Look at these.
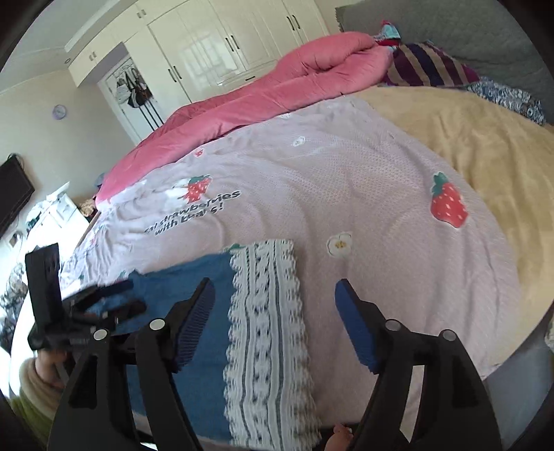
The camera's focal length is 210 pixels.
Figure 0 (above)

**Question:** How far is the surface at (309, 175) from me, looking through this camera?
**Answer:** approx. 31.2 cm

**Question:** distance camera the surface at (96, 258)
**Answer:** approx. 48.9 cm

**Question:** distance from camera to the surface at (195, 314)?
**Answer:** approx. 8.5 cm

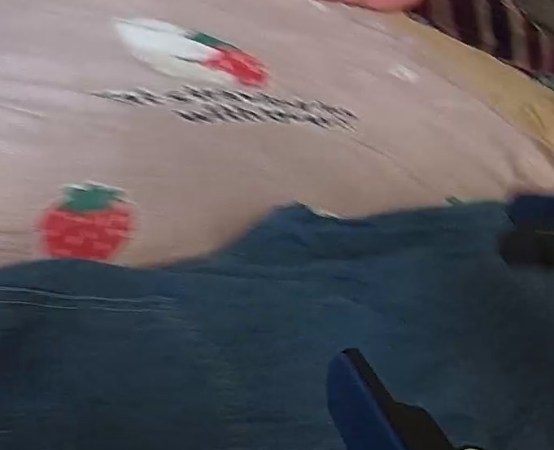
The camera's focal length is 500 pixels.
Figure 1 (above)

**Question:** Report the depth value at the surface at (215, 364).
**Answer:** approx. 21.1 cm

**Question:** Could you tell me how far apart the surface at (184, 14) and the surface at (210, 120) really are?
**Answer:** approx. 23.3 cm

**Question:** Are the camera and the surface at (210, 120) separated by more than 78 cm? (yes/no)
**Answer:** no

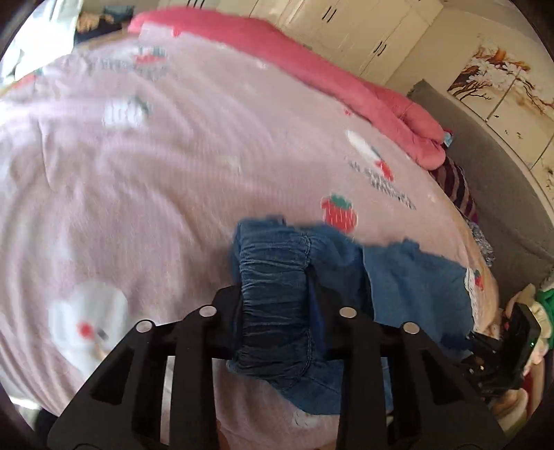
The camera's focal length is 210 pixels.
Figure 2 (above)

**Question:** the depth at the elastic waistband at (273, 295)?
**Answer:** approx. 10.3 cm

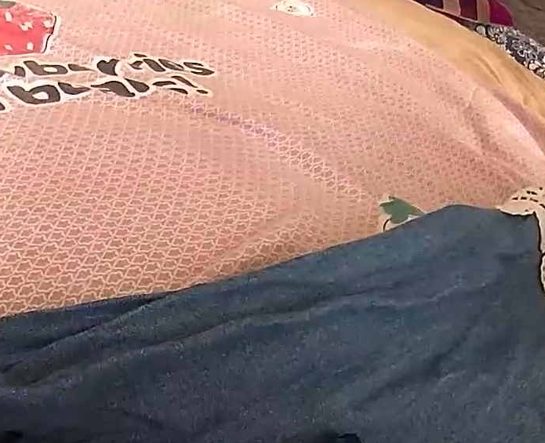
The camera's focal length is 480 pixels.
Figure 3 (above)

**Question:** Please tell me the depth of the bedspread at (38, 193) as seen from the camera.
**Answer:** approx. 15.3 cm

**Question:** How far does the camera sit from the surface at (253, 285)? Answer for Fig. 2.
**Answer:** approx. 10.4 cm

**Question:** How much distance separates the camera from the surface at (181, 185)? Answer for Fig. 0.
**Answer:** approx. 49.9 cm

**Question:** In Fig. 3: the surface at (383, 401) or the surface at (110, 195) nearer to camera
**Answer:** the surface at (383, 401)

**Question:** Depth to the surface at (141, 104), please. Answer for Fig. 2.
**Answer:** approx. 20.6 cm

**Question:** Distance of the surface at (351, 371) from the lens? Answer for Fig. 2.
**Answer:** approx. 4.8 cm

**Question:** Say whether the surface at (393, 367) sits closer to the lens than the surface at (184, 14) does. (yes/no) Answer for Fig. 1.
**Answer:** yes

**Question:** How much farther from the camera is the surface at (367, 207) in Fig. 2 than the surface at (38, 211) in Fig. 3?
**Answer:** 16.5 cm

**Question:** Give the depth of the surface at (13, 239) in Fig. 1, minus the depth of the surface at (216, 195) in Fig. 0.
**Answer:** -16.4 cm

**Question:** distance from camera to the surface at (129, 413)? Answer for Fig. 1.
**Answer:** approx. 16.9 cm

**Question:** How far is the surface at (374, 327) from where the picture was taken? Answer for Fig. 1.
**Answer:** approx. 26.1 cm

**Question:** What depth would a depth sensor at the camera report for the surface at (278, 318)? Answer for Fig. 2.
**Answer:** approx. 9.9 cm

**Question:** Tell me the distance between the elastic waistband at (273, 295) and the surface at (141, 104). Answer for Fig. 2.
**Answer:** approx. 27.8 cm

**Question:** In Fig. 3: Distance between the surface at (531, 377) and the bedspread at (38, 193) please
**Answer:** approx. 18.5 cm

